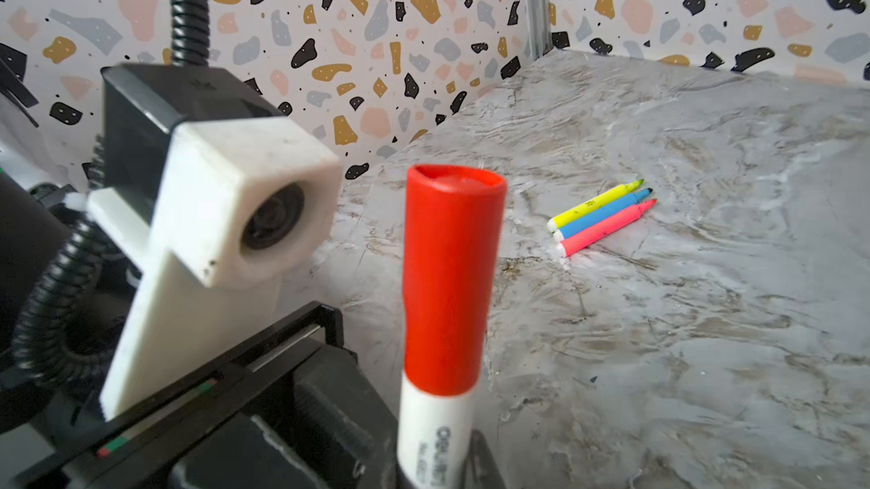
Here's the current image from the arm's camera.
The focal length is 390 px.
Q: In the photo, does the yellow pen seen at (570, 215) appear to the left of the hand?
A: No.
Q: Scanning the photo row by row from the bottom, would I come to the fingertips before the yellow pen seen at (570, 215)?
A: Yes.
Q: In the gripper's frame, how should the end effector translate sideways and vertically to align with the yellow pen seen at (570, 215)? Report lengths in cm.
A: 15.9 cm right, then 9.1 cm down.
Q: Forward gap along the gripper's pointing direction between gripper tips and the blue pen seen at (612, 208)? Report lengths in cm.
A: About 31.9 cm.
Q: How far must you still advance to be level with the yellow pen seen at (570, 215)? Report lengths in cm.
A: About 32.3 cm.
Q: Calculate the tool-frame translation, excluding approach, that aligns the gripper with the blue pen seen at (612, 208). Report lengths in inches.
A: 7.9 in right, then 3.2 in down.
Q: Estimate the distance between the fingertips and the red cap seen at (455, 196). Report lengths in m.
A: About 0.066 m.
